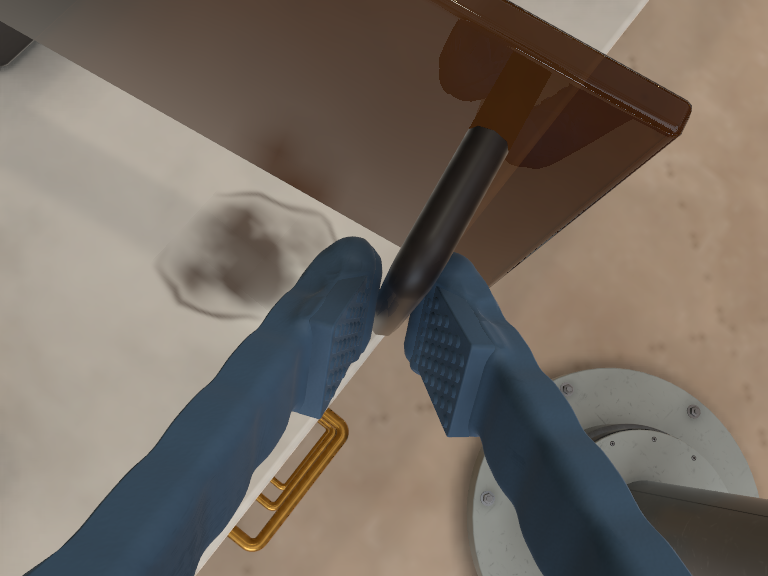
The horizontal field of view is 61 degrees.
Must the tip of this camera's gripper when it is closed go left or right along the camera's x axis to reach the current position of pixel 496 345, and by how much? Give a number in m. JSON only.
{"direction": "right", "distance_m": 0.021}

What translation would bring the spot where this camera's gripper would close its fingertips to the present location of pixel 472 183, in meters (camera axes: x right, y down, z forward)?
(0.016, -0.024, -0.041)

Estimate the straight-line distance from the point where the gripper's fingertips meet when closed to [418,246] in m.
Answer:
0.046

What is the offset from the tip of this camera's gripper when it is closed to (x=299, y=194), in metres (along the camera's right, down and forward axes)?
(-0.045, -0.050, 0.152)

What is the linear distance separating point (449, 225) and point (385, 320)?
0.144 ft

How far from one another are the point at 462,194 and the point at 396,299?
1.06 inches

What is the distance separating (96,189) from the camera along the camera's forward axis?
1.046ft

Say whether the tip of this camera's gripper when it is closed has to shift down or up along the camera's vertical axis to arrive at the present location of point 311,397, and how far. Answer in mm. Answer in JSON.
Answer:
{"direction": "down", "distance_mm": 21}

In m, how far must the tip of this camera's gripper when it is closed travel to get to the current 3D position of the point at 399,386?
1.052

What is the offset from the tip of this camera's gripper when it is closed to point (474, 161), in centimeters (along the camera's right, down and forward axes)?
(1.6, -2.9, -4.1)

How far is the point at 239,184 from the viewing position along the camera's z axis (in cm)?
32.7

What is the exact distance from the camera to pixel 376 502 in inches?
45.88

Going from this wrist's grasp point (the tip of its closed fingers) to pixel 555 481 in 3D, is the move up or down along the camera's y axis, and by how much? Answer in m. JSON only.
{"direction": "down", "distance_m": 0.030}

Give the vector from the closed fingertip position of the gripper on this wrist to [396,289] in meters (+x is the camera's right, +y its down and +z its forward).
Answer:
(0.000, -0.002, -0.038)

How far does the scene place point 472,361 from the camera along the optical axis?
138 millimetres

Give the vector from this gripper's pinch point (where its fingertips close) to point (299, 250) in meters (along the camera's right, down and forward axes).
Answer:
(-0.044, -0.021, 0.146)

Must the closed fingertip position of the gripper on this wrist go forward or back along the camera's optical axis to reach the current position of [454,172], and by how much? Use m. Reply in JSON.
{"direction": "back", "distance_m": 0.041}

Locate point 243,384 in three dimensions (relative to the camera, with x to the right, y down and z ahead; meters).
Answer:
(-0.025, 0.017, 0.116)

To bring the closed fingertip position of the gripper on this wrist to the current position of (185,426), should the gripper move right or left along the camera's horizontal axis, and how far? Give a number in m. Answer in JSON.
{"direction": "left", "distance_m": 0.034}
